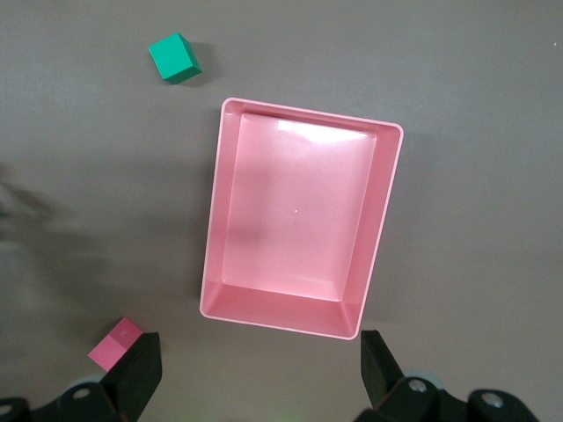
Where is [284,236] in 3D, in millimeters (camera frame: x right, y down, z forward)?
(2, 41, 586)

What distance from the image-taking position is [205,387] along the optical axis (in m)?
0.659

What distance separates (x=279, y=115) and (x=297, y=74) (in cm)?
7.2

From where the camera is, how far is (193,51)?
1.731 ft

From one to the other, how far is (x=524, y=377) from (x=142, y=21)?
0.906 meters

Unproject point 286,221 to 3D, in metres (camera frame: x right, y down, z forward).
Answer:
(0.005, 0.015, 0.580)

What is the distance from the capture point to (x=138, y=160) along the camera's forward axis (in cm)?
56.8

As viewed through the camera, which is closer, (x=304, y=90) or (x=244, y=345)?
(x=304, y=90)

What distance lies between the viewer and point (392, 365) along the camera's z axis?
11.9 cm

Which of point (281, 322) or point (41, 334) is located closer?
point (281, 322)

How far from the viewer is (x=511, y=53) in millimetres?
510

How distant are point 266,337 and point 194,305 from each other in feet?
0.477

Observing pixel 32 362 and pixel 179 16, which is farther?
pixel 32 362

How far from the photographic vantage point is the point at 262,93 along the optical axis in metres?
0.538

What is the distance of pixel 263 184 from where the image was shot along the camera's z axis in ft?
1.862

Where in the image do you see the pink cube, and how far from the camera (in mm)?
(114, 345), 580 mm

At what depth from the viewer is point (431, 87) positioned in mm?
525

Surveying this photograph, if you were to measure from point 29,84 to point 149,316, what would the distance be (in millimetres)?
440
